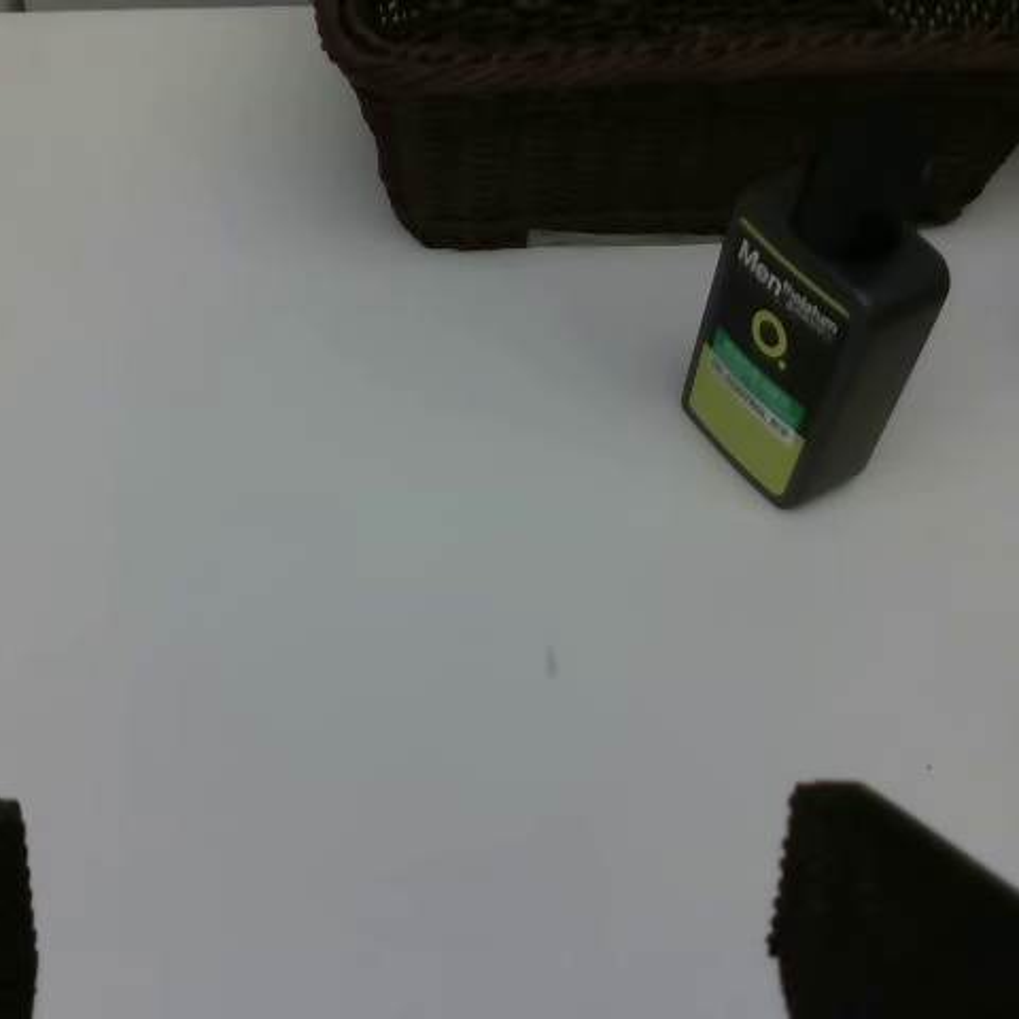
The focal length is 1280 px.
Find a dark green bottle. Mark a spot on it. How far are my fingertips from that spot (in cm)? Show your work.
Where the fingertips would meet: at (403, 830), depth ≈ 12.4 cm
Dark green bottle: at (812, 351), depth ≈ 38.2 cm
Forward = object depth − fingertip depth = 38.2 − 12.4 = 25.8 cm
Right of the fingertips ≈ 12.7 cm
Down from the fingertips ≈ -7.9 cm
Straight-line distance = √(forward² + right² + down²) = √(25.8² + 12.7² + (-7.9)²) = 29.8 cm
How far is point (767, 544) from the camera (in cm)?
42.9
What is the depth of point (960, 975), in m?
0.090
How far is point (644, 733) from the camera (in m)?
0.385
